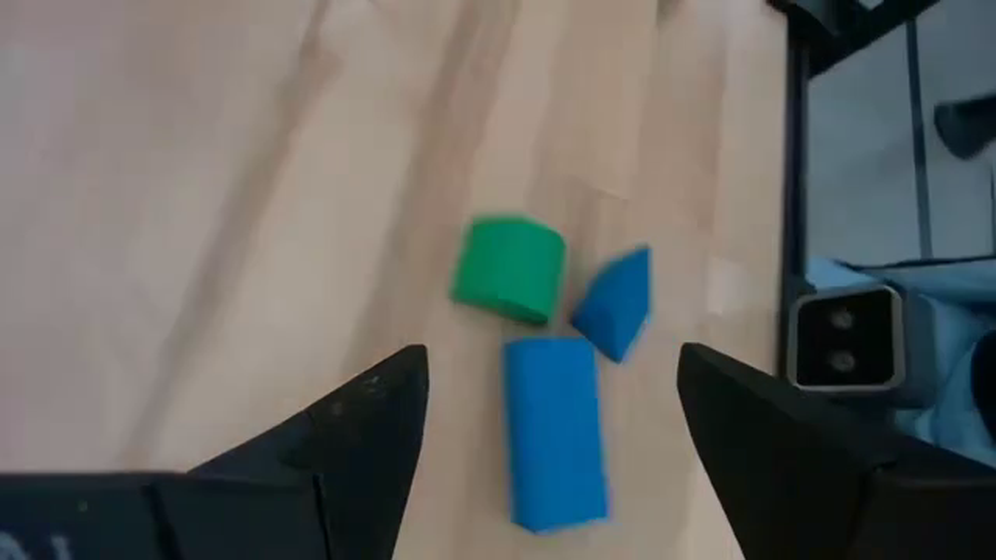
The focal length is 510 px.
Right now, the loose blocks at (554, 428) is 6cm from the gripper tips.
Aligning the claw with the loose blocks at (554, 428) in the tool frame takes 1cm to the right and 4cm down.
